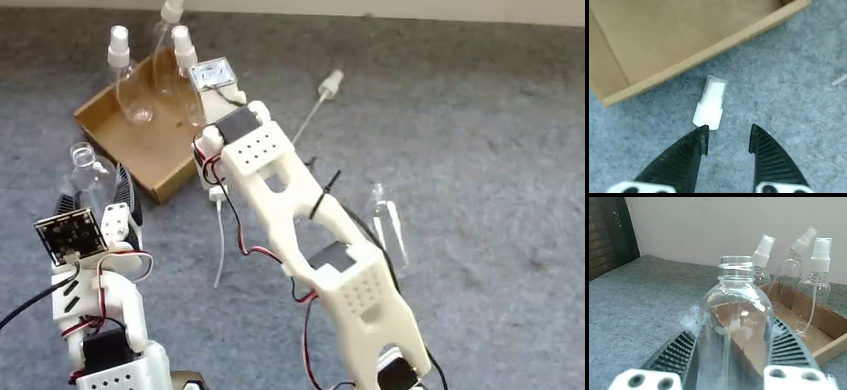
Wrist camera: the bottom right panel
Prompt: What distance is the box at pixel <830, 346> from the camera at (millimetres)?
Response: 216 mm

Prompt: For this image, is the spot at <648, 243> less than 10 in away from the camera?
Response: no

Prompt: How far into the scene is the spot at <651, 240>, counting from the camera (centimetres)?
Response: 55.4 cm

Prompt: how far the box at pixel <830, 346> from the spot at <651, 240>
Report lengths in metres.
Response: 0.528 m

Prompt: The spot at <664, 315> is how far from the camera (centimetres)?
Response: 33.8 cm

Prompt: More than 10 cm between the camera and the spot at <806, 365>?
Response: no

